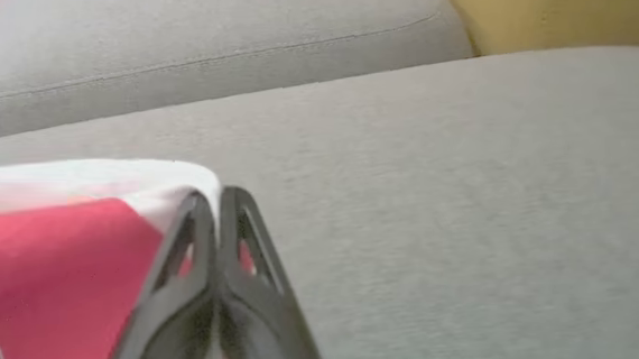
Operator: In terms of distance from the camera, does pixel (633, 137) exceed pixel (64, 330)?
A: No B: Yes
Robot: B: Yes
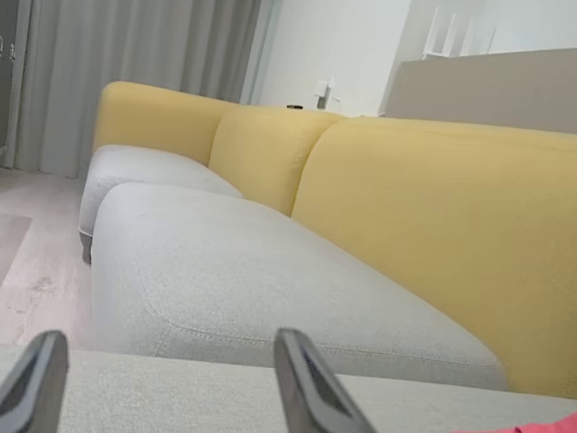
Operator: In terms of distance from the camera, does pixel (358, 270) exceed the yellow-backed grey sofa at (232, 272)?
A: Yes B: No
Robot: A: Yes
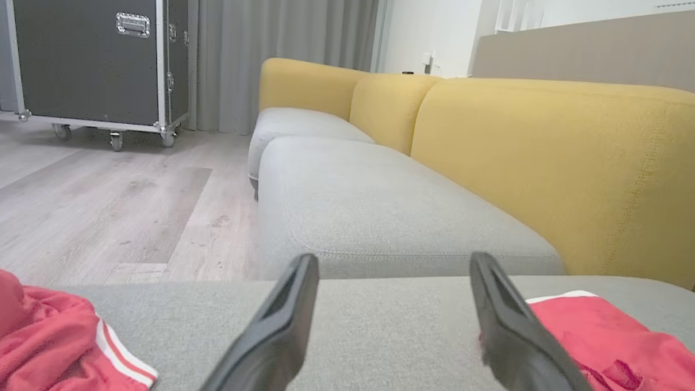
Operator: In terms of distance from the camera, does the black wheeled flight case at (94, 35) exceed pixel (396, 381)?
A: Yes B: No
Robot: A: Yes
